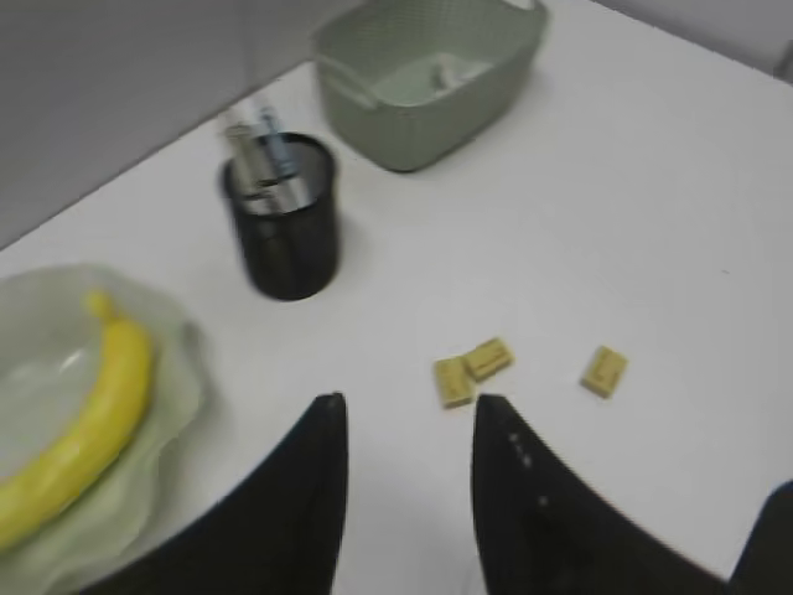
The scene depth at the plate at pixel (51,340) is 44 centimeters.
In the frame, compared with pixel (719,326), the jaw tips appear lower.
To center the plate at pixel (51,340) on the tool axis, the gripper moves 25 centimeters left and 13 centimeters down.
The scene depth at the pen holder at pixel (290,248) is 43 centimeters.
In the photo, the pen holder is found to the left of the gripper.
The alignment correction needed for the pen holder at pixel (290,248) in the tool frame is 8 centimeters left and 6 centimeters down.
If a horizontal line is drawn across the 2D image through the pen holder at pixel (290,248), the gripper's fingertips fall below it.
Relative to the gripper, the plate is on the left.
